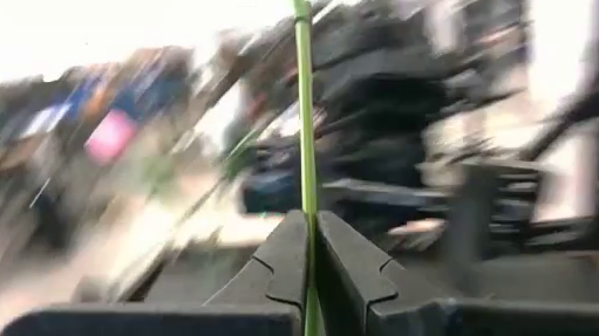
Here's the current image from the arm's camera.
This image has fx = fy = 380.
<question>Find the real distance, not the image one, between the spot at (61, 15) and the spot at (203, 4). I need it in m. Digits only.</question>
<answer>1.23</answer>
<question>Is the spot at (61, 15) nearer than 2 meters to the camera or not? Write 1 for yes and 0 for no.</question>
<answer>0</answer>
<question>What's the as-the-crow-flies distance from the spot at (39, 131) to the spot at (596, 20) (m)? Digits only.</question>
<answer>4.04</answer>
